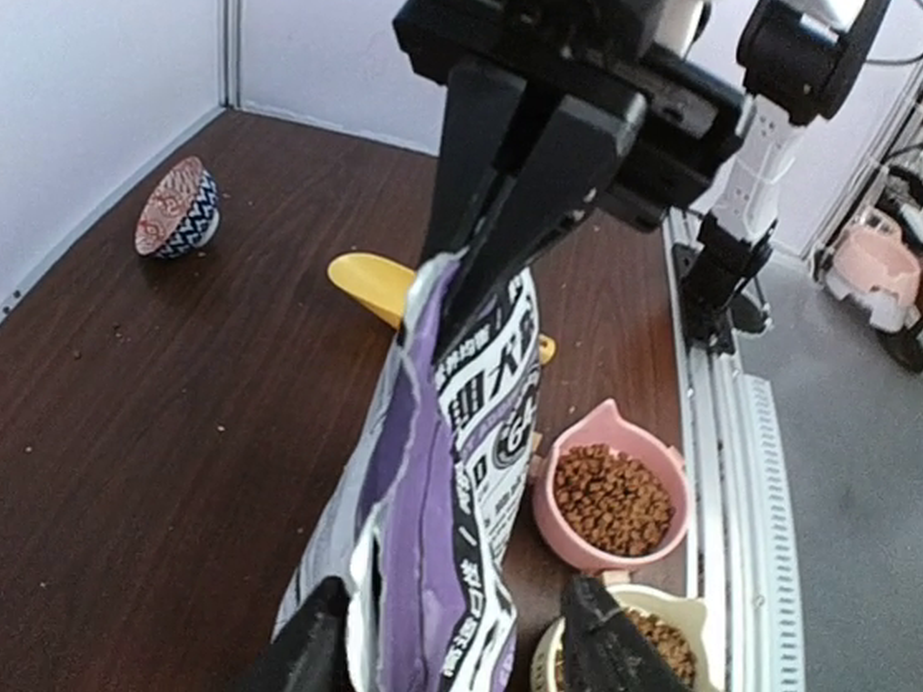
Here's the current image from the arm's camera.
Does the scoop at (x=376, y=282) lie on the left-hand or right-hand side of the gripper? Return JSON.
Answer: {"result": "left"}
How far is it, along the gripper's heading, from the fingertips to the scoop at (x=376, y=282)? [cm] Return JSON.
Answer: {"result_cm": 42.0}
